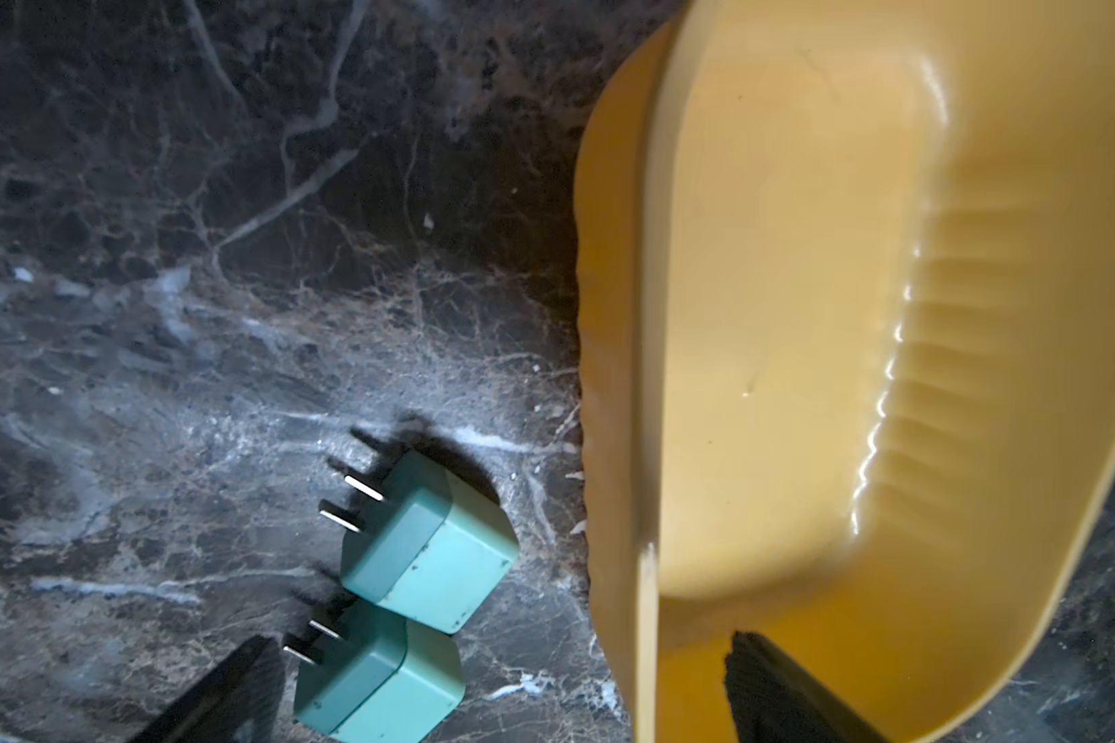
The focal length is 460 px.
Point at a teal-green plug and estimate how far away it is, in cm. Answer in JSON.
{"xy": [429, 549], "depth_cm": 14.0}
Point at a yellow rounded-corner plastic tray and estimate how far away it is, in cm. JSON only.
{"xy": [868, 182], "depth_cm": 16.0}
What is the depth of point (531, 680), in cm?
20.7
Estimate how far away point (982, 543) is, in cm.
17.0
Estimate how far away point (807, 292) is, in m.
0.170
